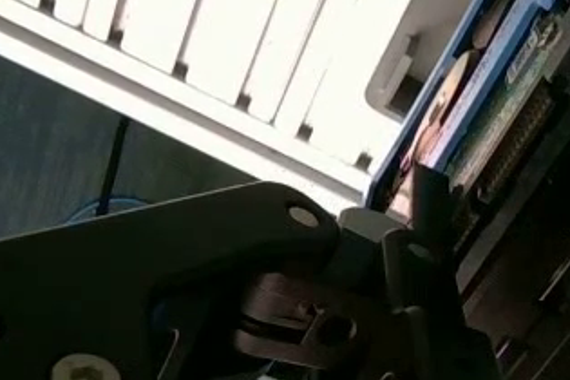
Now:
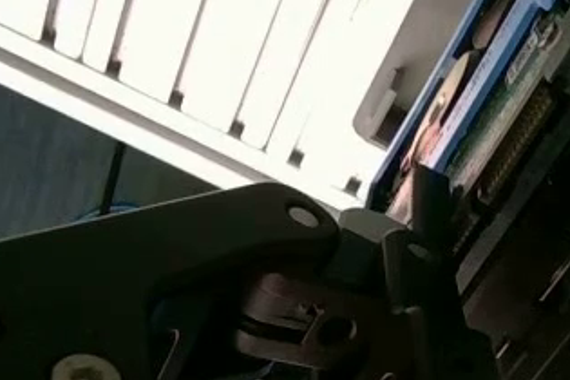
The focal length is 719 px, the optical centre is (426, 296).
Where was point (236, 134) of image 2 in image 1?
[242, 107]
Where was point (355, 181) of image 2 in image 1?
[366, 157]
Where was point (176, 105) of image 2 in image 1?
[180, 77]
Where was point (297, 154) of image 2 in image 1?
[306, 128]
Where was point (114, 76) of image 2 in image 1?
[116, 46]
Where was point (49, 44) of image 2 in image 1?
[48, 11]
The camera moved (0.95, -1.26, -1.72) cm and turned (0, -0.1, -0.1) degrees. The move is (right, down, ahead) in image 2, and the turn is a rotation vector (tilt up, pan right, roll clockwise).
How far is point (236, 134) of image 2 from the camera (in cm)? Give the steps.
Match in image 1: (242, 107)
Lens distortion: small
Without the rotation = (242, 107) rotated by (0, 0.1, 0.1) degrees = (244, 107)
Parallax in y = 107 - 134 = -27 px
Pixels from centre = 107 - 296 = -189 px
Depth = (focal length * move down - pixels from centre * move ahead) / parallax = (719 * (-1.26) - (-189) * (-1.72)) / (-27) = (-905.94 - 325.08) / (-27) = -1231.02 / (-27) = 45.6 cm
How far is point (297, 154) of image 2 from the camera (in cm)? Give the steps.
Match in image 1: (306, 128)
Lens distortion: small
Without the rotation = (306, 128) rotated by (0, 0.1, 0.1) degrees = (308, 128)
Parallax in y = 128 - 154 = -26 px
Pixels from centre = 128 - 296 = -168 px
Depth = (focal length * move down - pixels from centre * move ahead) / parallax = (719 * (-1.26) - (-168) * (-1.72)) / (-26) = (-905.94 - 288.96) / (-26) = -1194.9 / (-26) = 46.0 cm
